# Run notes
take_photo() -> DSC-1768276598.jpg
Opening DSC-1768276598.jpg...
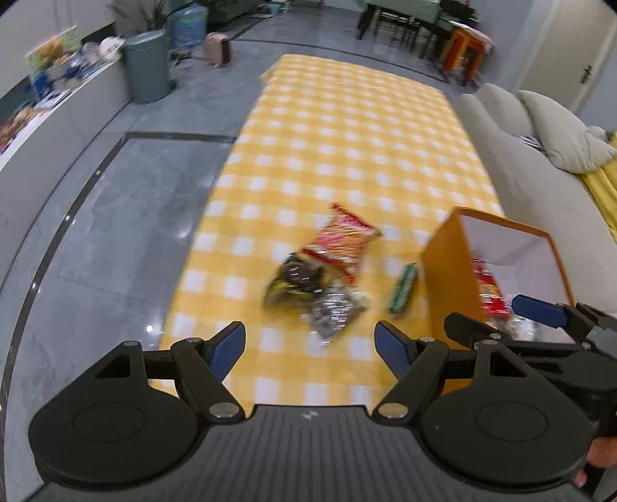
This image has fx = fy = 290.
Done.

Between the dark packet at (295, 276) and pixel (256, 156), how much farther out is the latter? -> 15.0 centimetres.
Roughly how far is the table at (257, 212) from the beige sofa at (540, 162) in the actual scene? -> ~102.2 centimetres
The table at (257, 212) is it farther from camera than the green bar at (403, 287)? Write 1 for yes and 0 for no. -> 1
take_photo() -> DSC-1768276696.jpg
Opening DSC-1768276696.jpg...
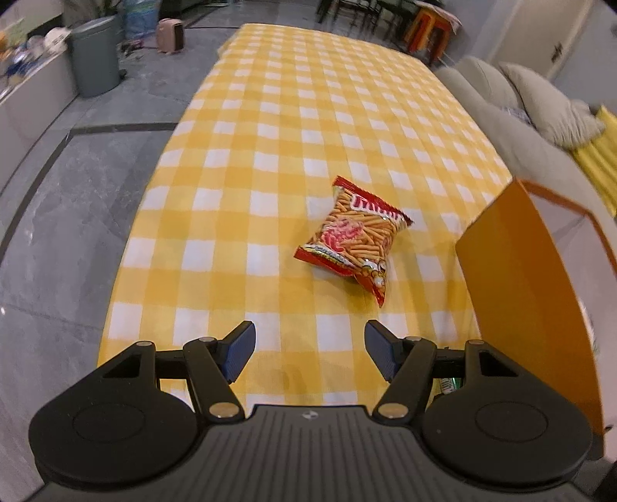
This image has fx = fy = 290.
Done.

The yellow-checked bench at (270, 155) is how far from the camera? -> Maybe 31.5 centimetres.
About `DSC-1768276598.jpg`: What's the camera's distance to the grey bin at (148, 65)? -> Roughly 110.3 centimetres from the viewpoint.
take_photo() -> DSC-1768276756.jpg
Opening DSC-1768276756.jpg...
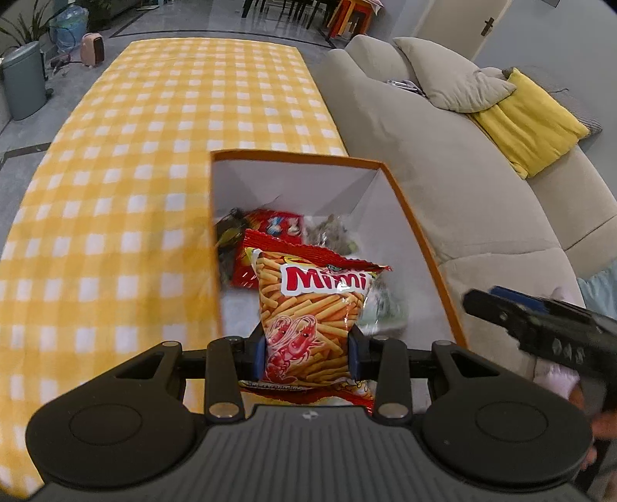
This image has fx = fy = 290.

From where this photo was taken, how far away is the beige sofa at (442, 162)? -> I'd estimate 66.6 centimetres.
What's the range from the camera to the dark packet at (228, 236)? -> It's roughly 28.6 centimetres from the lens.
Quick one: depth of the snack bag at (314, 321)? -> Depth: 12.1 centimetres.
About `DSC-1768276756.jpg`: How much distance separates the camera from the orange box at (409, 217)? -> Somewhere near 31.5 centimetres.
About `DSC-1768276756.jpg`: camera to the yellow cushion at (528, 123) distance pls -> Maybe 76.2 centimetres.
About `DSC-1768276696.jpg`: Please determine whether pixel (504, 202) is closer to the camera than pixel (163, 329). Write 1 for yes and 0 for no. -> 0
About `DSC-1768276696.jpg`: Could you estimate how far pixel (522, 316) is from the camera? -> Roughly 19.8 centimetres.
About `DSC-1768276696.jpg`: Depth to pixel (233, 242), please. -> Depth: 24.5 centimetres.
